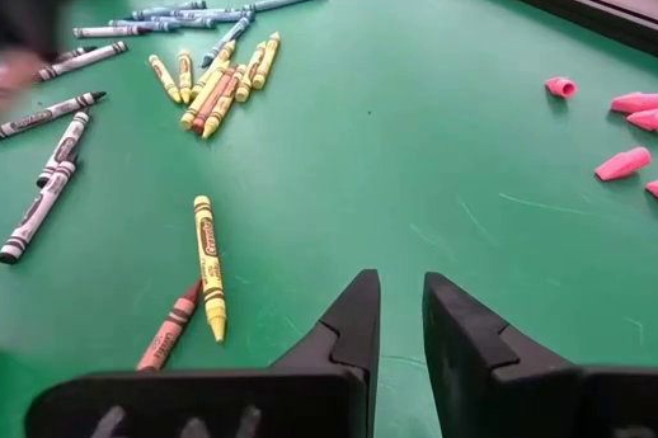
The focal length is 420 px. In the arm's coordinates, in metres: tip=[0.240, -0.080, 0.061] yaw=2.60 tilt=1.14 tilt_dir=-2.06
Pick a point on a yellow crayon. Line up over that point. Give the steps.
Yellow crayon: pixel (211, 263)
Where the gripper would land: (414, 404)
Gap right in the picture ≈ -0.096 m
Gap up in the picture ≈ 0.071 m
Picture right, in the arm's axes = (cos(yaw), sin(yaw)) = (cos(2.60), sin(2.60)) = (-0.857, 0.516)
Picture up, in the arm's axes = (-sin(yaw), cos(yaw)) = (-0.516, -0.857)
Move = gap right × picture right + gap up × picture up = -0.096 × (-0.857, 0.516) + 0.071 × (-0.516, -0.857) = (0.046, -0.110) m
New position = tip + move = (0.240, -0.080) + (0.046, -0.110) = (0.286, -0.190) m
Distance to move = √(0.046² + (-0.110)²) = 0.119 m
Lined up already (within 0.02 m)? 0.119 ≥ 0.02, so no
